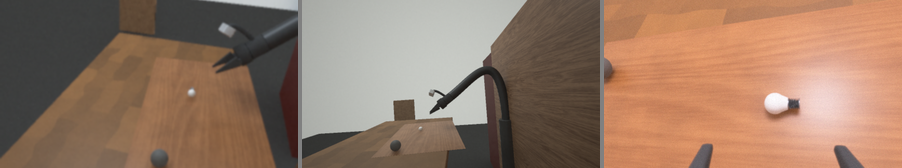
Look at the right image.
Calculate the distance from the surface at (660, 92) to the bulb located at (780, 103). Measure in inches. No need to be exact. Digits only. 7
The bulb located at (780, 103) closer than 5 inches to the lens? No
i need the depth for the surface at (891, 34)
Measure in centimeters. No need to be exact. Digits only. 20
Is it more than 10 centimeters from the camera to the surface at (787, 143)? Yes
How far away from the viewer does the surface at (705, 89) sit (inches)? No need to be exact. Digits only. 9
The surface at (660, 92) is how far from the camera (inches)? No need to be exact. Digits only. 10
